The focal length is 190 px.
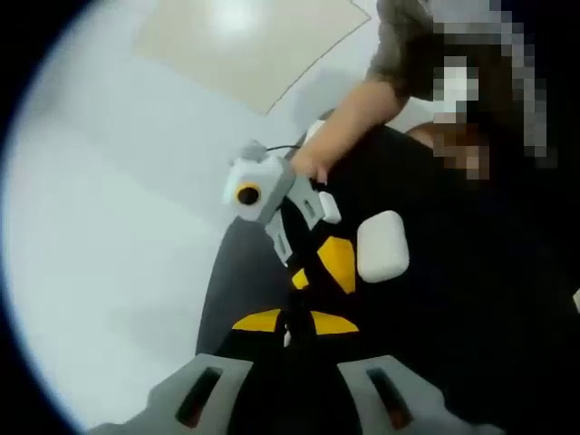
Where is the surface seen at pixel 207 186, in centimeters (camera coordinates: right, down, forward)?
(-35.0, -14.7, 70.0)

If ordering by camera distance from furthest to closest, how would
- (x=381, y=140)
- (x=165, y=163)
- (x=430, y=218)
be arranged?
1. (x=165, y=163)
2. (x=381, y=140)
3. (x=430, y=218)

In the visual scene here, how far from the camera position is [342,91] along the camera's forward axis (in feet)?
1.806

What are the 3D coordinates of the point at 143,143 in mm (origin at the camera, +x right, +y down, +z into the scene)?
(-601, -313, 530)

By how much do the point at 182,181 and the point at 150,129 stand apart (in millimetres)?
264

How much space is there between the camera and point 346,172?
271mm

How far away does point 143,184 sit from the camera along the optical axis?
62.6 centimetres

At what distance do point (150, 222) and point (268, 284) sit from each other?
0.596m

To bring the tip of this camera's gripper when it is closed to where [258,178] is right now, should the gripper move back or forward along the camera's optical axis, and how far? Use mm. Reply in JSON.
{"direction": "forward", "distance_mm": 68}

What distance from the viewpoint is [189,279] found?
0.585 m

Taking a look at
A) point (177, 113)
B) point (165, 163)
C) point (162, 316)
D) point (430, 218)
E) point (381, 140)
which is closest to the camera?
point (430, 218)

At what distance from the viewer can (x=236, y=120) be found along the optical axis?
0.572 m

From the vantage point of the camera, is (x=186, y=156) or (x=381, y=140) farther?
(x=186, y=156)

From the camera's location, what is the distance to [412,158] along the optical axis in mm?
175

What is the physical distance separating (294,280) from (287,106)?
1.946ft

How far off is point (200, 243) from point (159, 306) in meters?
0.334

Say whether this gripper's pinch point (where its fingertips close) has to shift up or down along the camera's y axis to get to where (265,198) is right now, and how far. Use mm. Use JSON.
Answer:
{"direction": "up", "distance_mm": 78}

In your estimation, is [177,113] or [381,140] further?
[177,113]

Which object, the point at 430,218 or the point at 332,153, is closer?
the point at 430,218

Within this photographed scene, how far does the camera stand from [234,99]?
0.524 metres

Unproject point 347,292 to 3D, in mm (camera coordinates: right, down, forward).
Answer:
(41, 55, 143)

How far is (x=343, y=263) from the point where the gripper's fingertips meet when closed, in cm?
5.3

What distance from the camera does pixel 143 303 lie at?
400 millimetres

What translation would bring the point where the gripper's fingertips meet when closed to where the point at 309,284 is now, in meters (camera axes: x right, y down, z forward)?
(0.015, 0.005, 0.044)

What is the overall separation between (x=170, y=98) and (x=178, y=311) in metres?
0.724

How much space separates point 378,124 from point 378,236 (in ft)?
0.676

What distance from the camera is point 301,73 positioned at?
1.646 ft
